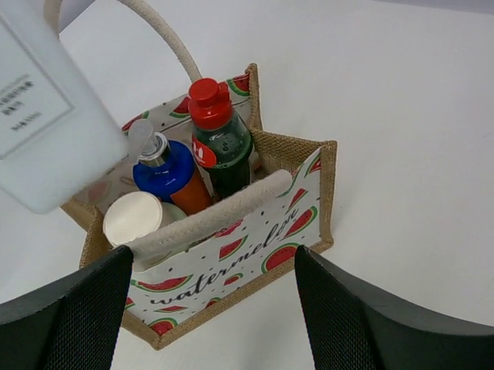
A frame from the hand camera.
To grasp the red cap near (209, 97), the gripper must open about 2.9 cm.
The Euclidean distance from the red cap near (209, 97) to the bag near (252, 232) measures 10.3 cm.
